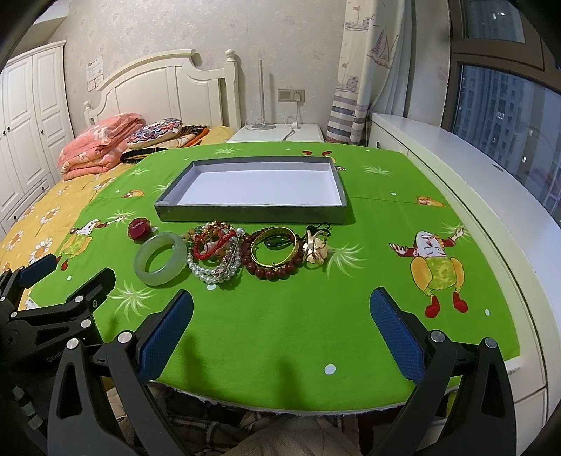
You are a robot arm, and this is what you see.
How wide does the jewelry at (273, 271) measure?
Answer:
roughly 7.2 cm
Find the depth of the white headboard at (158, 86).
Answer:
roughly 111.8 cm
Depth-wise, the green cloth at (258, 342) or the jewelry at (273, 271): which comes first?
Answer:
the green cloth
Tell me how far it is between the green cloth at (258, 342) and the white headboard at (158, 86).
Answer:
roughly 173.1 cm
